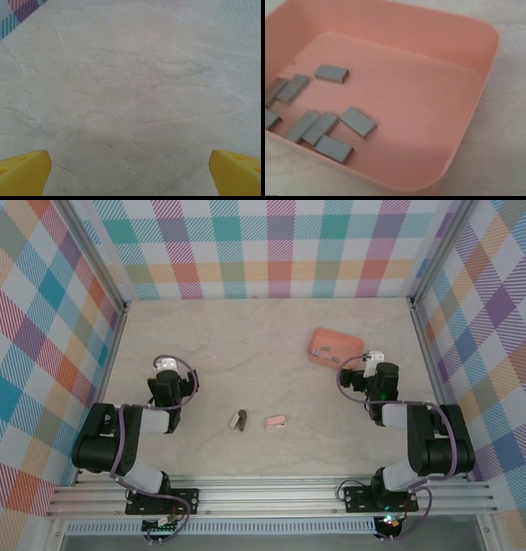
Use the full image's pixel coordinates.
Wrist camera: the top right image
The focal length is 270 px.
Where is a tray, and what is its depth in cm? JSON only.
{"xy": [402, 21], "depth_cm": 21.8}
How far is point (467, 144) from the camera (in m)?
0.181
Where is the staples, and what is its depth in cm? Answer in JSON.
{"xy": [320, 127], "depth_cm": 19.7}
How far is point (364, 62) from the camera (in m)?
0.236
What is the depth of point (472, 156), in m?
0.176
